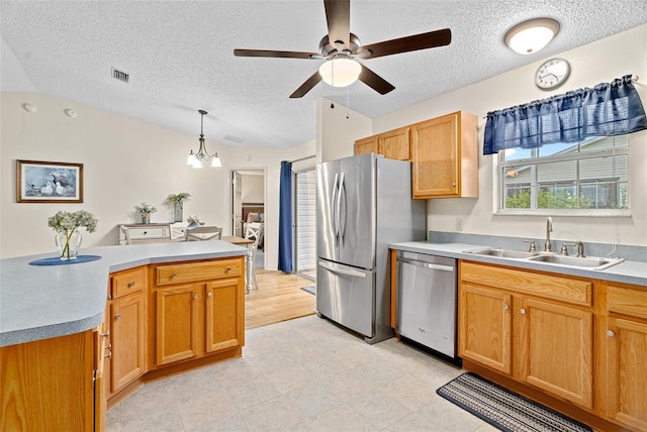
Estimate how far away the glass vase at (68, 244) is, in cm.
193.6
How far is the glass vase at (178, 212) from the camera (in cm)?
558.2
